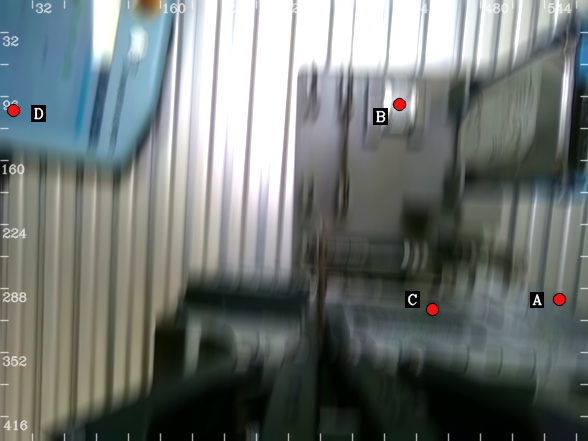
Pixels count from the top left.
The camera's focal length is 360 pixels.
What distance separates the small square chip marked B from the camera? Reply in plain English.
The image puts the small square chip marked B at a depth of 36.7 cm.
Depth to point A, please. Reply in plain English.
The depth of point A is 40.4 cm.
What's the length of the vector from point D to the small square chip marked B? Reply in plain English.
Between point D and the small square chip marked B, the distance is 37.8 cm.
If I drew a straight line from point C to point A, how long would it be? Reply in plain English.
Point C and point A sit about 20.2 cm from each other.
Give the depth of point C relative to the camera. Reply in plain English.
From the viewpoint of this photo, point C is 31.1 cm away.
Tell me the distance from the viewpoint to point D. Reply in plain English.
Seen from the camera, point D lies at a depth of 34.7 cm.
